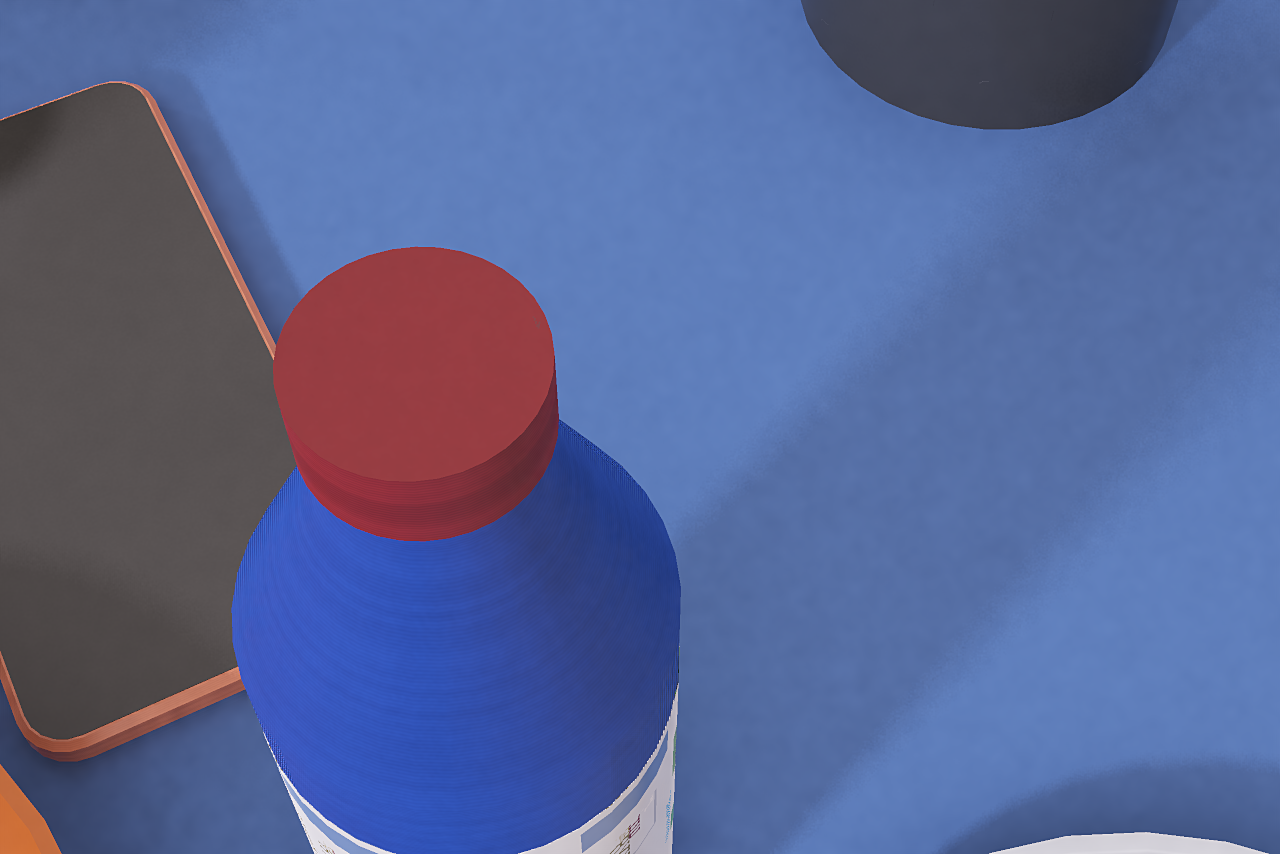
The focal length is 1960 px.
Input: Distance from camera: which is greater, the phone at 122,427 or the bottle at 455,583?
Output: It would be the phone.
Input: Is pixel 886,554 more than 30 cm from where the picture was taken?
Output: Yes.
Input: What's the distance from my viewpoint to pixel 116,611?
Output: It's roughly 39.2 cm from the lens.
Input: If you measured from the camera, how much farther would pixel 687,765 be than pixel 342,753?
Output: Just about 14.3 cm.
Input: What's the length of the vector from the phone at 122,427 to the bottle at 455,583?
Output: Approximately 21.3 cm.
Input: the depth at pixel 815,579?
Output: About 40.5 cm from the camera.
